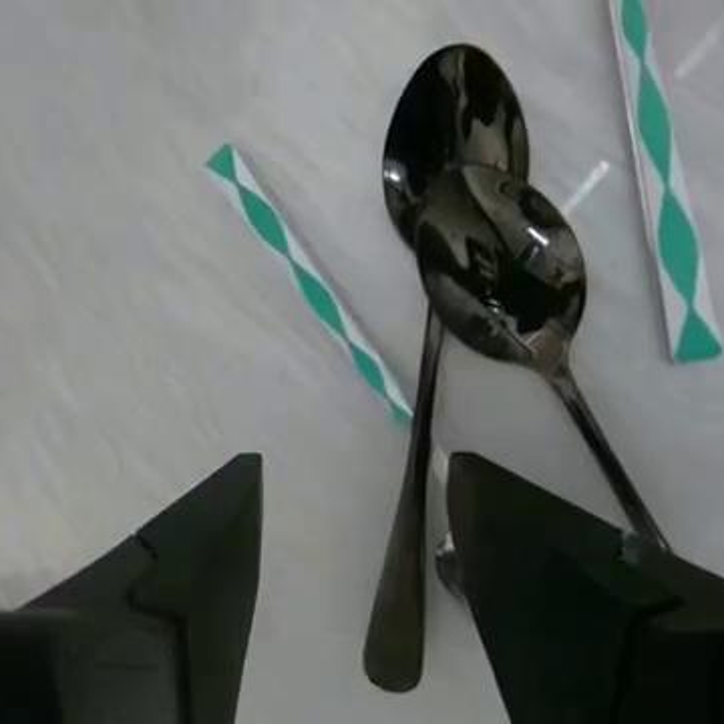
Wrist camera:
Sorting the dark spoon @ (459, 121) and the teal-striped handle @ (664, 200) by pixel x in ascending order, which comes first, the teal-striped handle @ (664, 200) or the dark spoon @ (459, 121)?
the dark spoon

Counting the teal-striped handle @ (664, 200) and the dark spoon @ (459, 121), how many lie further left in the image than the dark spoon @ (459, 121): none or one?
none

